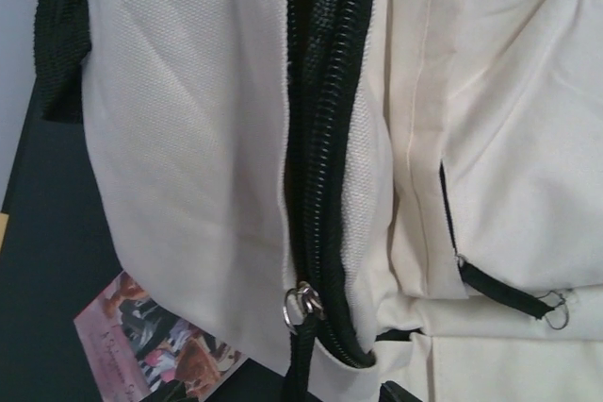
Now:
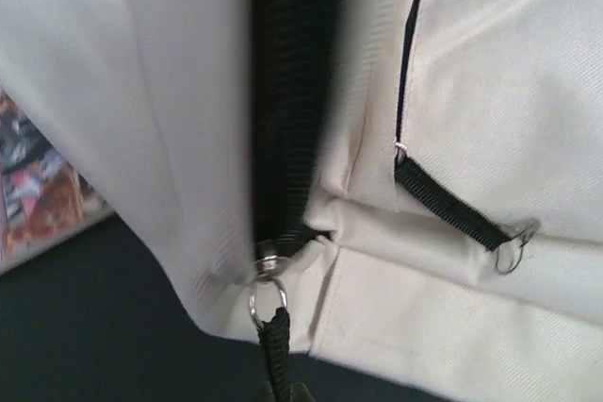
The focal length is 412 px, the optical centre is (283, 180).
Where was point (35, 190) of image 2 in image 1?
[171, 364]
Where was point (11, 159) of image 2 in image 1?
[141, 342]
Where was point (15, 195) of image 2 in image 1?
[155, 374]
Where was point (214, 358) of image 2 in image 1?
out of view
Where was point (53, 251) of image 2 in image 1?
out of view
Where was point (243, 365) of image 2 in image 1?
out of view
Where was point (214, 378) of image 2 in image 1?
out of view
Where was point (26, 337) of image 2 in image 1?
out of view
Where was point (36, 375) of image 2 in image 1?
out of view
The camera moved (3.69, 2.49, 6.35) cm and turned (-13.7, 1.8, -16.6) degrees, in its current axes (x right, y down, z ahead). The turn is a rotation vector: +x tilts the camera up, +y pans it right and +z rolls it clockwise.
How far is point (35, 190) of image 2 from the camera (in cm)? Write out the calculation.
In image 1: (171, 364)
Lens distortion: small
Without the rotation = (171, 364) rotated by (13.7, -1.8, 16.6) degrees = (133, 220)
Shift in x = 133 − 35 = 98 px
Pixels from centre = 133 − 283 = -150 px
Depth = (focal length × move right − pixels from centre × move ahead) / shift = (412 × 3.69 − (-150) × 6.35) / 98 = (1520.28 − (-952.5)) / 98 = 2472.78 / 98 = 25.2 cm
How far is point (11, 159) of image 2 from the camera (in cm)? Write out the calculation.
In image 1: (141, 342)
Lens distortion: small
Without the rotation = (141, 342) rotated by (13.7, -1.8, 16.6) degrees = (109, 193)
Shift in x = 109 − 11 = 98 px
Pixels from centre = 109 − 283 = -174 px
Depth = (focal length × move right − pixels from centre × move ahead) / shift = (412 × 3.69 − (-174) × 6.35) / 98 = (1520.28 − (-1104.9)) / 98 = 2625.18 / 98 = 26.8 cm
